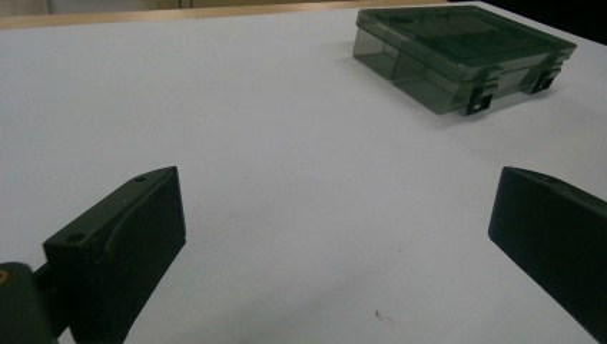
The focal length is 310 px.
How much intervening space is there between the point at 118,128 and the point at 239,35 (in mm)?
193

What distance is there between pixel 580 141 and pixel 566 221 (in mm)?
269

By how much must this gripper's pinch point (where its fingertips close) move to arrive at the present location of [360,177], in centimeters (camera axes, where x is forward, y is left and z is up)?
(8.6, -2.6, 0.3)

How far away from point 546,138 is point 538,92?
0.100 m

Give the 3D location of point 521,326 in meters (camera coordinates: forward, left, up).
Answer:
(0.139, -0.099, -0.070)

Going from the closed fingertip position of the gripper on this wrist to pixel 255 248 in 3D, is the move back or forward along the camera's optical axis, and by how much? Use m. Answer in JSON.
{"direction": "forward", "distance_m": 0.039}

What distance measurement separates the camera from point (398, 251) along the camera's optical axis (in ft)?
0.526

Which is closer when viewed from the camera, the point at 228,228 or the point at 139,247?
the point at 139,247

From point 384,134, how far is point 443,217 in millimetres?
81

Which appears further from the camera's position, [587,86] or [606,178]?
[587,86]

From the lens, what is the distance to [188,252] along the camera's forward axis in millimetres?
144

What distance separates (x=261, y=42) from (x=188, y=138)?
0.181 m

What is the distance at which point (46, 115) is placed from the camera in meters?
0.202

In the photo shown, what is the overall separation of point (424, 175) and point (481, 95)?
0.113 meters

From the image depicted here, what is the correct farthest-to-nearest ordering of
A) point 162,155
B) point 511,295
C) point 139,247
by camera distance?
point 162,155 → point 511,295 → point 139,247

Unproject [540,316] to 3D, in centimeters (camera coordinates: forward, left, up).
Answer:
(14.3, -11.1, -6.8)

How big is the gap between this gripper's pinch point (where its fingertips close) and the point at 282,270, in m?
0.054

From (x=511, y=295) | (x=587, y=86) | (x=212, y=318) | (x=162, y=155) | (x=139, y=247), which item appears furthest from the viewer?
(x=587, y=86)

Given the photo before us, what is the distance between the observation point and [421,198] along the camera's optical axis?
0.627 feet

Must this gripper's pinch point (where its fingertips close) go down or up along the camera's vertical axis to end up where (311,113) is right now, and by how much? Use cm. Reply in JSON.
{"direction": "up", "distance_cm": 5.2}

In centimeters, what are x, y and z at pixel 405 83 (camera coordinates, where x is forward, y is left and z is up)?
(29.1, -9.7, 8.2)

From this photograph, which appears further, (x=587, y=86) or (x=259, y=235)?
(x=587, y=86)

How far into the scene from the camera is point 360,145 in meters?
0.224

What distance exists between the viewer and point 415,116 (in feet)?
0.863

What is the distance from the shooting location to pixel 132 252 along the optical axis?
66 millimetres

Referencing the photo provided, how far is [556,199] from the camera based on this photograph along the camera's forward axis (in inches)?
2.94

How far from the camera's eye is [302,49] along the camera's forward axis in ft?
1.107
